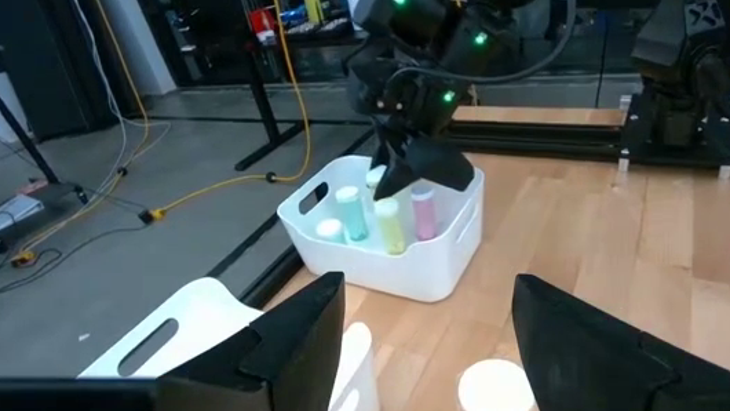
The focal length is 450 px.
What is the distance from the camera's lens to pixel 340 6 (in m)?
2.427

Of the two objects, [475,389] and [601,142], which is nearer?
[475,389]

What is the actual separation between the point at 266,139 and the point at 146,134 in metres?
1.462

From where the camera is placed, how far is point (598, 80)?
3034 millimetres

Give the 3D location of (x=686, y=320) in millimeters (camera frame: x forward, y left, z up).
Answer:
(351, -269, -96)

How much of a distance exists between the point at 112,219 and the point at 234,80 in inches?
109.58

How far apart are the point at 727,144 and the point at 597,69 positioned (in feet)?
9.849

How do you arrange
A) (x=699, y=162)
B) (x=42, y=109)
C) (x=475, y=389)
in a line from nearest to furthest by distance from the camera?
(x=475, y=389) → (x=699, y=162) → (x=42, y=109)

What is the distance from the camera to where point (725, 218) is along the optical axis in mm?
439

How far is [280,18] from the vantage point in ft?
8.077

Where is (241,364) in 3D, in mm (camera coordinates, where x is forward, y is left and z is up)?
(64, 18, -23)

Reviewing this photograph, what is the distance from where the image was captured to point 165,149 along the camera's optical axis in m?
3.786

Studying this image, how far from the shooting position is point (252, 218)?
2.456 m

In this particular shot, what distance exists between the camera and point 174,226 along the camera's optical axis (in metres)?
2.566

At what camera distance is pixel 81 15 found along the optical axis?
4.273 m

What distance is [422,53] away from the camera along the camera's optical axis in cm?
41.8

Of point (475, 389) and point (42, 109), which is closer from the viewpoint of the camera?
point (475, 389)

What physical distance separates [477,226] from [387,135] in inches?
5.28

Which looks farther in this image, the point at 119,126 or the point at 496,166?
the point at 119,126

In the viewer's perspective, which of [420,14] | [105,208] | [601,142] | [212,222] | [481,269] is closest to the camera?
[420,14]

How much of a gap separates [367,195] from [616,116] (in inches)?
15.94

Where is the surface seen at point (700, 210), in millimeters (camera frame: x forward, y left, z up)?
(460, -365, -5)

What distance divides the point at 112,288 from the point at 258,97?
1659mm
